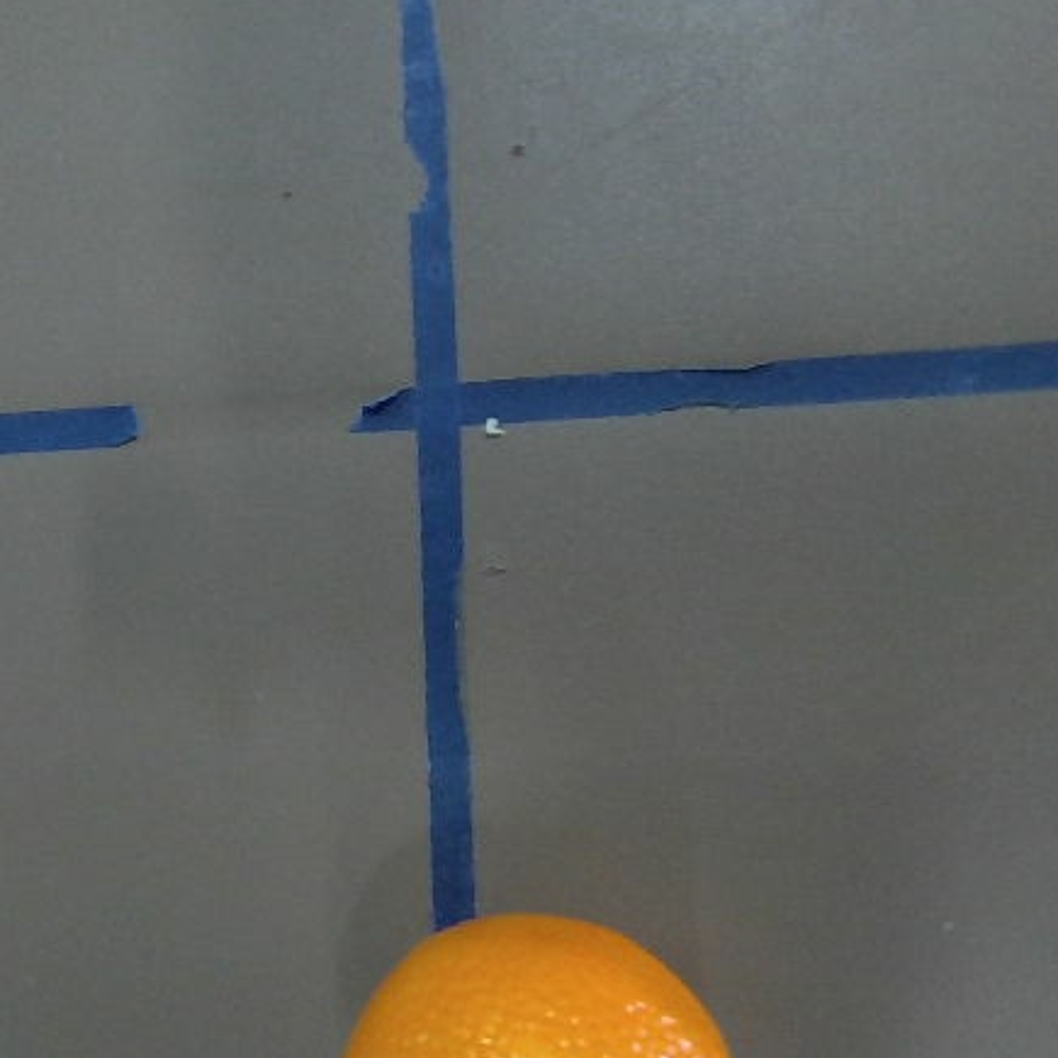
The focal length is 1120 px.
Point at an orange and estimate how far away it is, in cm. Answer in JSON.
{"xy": [502, 993], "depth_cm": 20.2}
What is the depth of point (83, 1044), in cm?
26.1
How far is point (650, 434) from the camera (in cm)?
24.7
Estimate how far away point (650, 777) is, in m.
0.242
